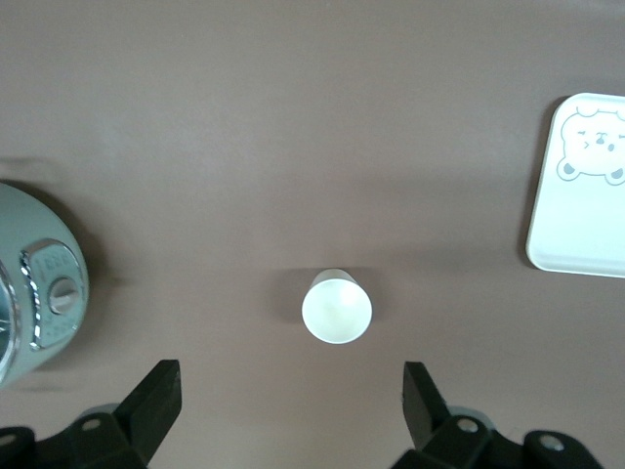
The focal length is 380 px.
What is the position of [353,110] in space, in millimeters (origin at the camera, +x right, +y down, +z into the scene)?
(46, -157, 464)

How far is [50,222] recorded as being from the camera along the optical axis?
1.471 ft

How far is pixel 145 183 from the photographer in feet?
1.58

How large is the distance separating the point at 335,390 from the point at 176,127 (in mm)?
411

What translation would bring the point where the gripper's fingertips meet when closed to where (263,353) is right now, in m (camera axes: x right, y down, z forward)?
(-0.062, 0.096, 0.360)

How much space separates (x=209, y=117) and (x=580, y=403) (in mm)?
643

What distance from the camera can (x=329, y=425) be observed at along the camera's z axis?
0.55 meters

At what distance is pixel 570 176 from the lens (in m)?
0.47

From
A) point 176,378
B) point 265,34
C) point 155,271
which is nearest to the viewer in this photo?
point 176,378

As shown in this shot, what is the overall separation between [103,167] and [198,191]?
0.12 meters

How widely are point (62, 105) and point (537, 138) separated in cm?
59.0

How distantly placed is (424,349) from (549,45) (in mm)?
412

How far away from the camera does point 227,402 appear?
539 mm

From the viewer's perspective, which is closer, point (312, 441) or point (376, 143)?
point (376, 143)

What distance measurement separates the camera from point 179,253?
19.62 inches

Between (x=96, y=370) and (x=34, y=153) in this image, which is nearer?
(x=34, y=153)

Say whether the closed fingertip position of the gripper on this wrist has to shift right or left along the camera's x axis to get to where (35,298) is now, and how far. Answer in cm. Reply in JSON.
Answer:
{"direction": "left", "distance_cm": 28.0}

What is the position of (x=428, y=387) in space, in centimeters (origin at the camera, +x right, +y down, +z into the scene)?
(3.8, 5.0, 12.7)

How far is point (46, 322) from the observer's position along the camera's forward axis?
40.5 cm

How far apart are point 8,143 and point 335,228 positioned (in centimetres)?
42.5

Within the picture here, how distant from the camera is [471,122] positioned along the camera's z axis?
466 millimetres

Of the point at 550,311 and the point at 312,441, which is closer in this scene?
the point at 550,311

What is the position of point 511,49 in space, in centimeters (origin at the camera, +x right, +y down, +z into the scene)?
(23.5, -22.7, 45.0)

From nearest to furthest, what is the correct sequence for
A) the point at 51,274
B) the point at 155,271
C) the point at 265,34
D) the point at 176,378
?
the point at 176,378 → the point at 51,274 → the point at 265,34 → the point at 155,271

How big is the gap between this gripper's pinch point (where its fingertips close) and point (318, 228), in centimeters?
33.6

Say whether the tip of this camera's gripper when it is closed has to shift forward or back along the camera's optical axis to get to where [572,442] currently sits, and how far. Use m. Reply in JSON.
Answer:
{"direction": "back", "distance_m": 0.068}

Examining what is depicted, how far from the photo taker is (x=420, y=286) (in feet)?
1.66
